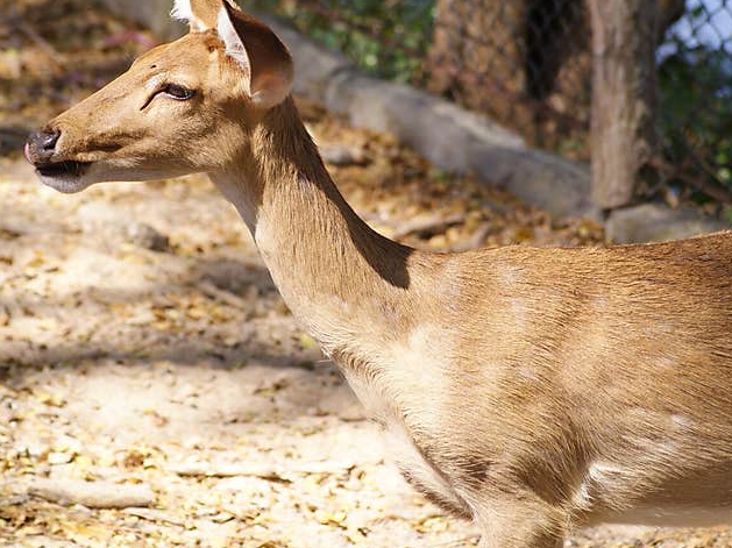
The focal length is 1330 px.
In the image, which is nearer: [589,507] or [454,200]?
[589,507]

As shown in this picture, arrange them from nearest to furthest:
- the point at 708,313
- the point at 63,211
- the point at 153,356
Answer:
the point at 708,313
the point at 153,356
the point at 63,211

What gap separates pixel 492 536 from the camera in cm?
346

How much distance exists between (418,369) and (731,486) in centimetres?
87

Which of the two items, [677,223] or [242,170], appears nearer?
[242,170]

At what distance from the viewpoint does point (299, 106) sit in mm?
8133

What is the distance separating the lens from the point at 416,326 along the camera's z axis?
11.8 feet

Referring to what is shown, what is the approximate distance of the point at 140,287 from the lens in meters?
6.11

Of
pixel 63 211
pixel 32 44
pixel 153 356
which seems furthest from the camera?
pixel 32 44

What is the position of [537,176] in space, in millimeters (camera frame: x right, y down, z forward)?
(902, -515, 7055)

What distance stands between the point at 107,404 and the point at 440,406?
2.18 metres

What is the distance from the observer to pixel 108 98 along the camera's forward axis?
3.57m

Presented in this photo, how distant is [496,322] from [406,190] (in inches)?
151

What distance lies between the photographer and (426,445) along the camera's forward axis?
3451mm

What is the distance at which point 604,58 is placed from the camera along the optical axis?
642 cm

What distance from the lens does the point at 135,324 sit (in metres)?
5.85

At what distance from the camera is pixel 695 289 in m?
3.54

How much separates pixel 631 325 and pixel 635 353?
76 millimetres

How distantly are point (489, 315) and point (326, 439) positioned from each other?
1808 millimetres

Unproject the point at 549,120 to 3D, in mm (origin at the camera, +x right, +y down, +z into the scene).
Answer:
(1047, -875, 7631)

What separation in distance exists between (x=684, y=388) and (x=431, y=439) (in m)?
0.66

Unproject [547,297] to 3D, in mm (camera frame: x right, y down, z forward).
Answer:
(481, 62, 3536)

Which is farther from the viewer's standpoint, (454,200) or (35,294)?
(454,200)
